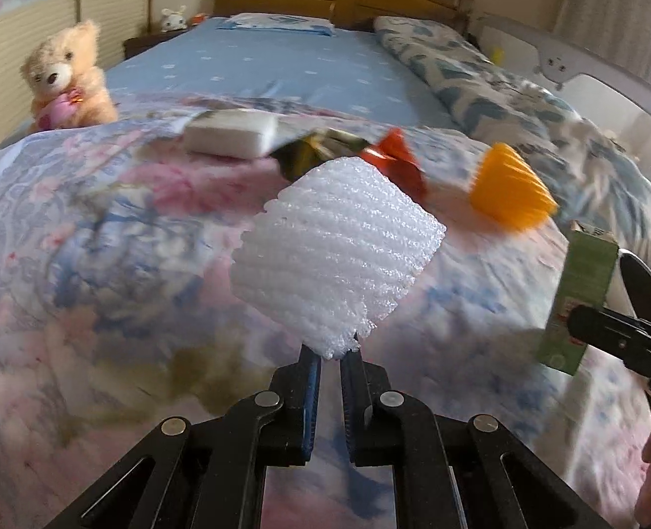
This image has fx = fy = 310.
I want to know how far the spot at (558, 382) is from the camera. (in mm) 149
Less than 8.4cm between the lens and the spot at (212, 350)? Nope.
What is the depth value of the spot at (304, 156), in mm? 185
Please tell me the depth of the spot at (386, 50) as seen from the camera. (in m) 1.230
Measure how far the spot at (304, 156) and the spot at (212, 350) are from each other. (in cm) 12.7
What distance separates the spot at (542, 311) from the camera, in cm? 18.7
